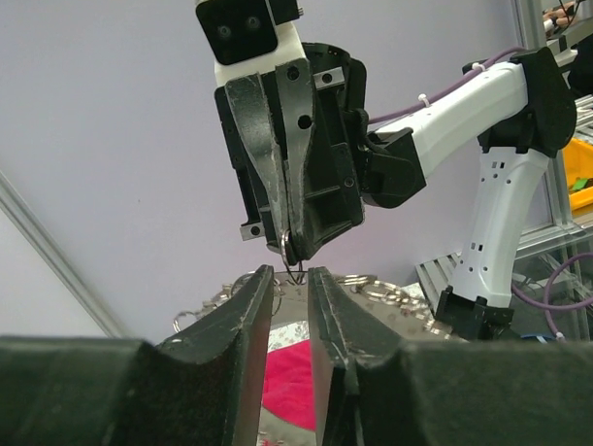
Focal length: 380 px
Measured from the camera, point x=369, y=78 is 68.1 cm away.
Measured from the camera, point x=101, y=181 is 77.6 cm away.
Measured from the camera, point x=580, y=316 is 56.4 cm away.
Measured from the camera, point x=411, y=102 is 69.8 cm away.
